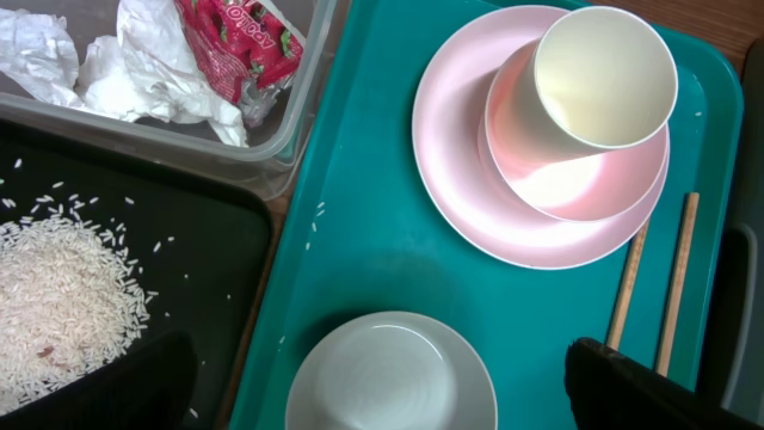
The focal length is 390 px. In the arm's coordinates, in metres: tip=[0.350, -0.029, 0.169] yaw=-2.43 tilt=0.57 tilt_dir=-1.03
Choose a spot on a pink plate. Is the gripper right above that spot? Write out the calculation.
Pink plate: at (534, 240)
Spot straight below the gripper: (355, 291)
Error right in the picture: about 0.124 m
Error up in the picture: about 0.036 m
Picture right, in the arm's axes = (cos(yaw), sin(yaw)) = (cos(-2.43), sin(-2.43)) = (-0.757, -0.653)
Picture up, in the arm's axes = (-sin(yaw), cos(yaw)) = (0.653, -0.757)
Move = error right * picture right + error up * picture up = 0.124 * (-0.757, -0.653) + 0.036 * (0.653, -0.757) = (-0.070, -0.108) m
Goal = tip + move = (0.350, -0.029) + (-0.070, -0.108) = (0.280, -0.137) m
Length of the move = sqrt((-0.070)^2 + (-0.108)^2) = 0.129 m
Lined up (within 0.02 m)? 0.129 >= 0.02, so no
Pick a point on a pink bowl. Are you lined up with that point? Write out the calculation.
Pink bowl: at (587, 189)
Spot straight below the gripper: (355, 291)
Error right in the picture: about 0.166 m
Error up in the picture: about 0.073 m
Picture right, in the arm's axes = (cos(yaw), sin(yaw)) = (cos(-2.43), sin(-2.43)) = (-0.757, -0.653)
Picture up, in the arm's axes = (-sin(yaw), cos(yaw)) = (0.653, -0.757)
Move = error right * picture right + error up * picture up = 0.166 * (-0.757, -0.653) + 0.073 * (0.653, -0.757) = (-0.078, -0.164) m
Goal = tip + move = (0.350, -0.029) + (-0.078, -0.164) = (0.272, -0.193) m
Length of the move = sqrt((-0.078)^2 + (-0.164)^2) = 0.182 m
Lined up (within 0.02 m)? 0.182 >= 0.02, so no
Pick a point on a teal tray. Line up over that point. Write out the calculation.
Teal tray: at (388, 260)
Spot straight below the gripper: (355, 291)
Error right in the picture: about 0.023 m
Error up in the picture: about 0.021 m
Picture right, in the arm's axes = (cos(yaw), sin(yaw)) = (cos(-2.43), sin(-2.43)) = (-0.757, -0.653)
Picture up, in the arm's axes = (-sin(yaw), cos(yaw)) = (0.653, -0.757)
Move = error right * picture right + error up * picture up = 0.023 * (-0.757, -0.653) + 0.021 * (0.653, -0.757) = (-0.004, -0.031) m
Goal = tip + move = (0.350, -0.029) + (-0.004, -0.031) = (0.346, -0.060) m
Length of the move = sqrt((-0.004)^2 + (-0.031)^2) = 0.031 m
Lined up before the move (within 0.02 m)? 0.031 >= 0.02, so no
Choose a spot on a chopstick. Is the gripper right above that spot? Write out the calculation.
Chopstick: at (690, 207)
Spot straight below the gripper: (355, 291)
Error right in the picture: about 0.253 m
Error up in the picture: about 0.063 m
Picture right, in the arm's axes = (cos(yaw), sin(yaw)) = (cos(-2.43), sin(-2.43)) = (-0.757, -0.653)
Picture up, in the arm's axes = (-sin(yaw), cos(yaw)) = (0.653, -0.757)
Move = error right * picture right + error up * picture up = 0.253 * (-0.757, -0.653) + 0.063 * (0.653, -0.757) = (-0.150, -0.213) m
Goal = tip + move = (0.350, -0.029) + (-0.150, -0.213) = (0.200, -0.242) m
Length of the move = sqrt((-0.150)^2 + (-0.213)^2) = 0.261 m
Lined up (within 0.02 m)? 0.261 >= 0.02, so no
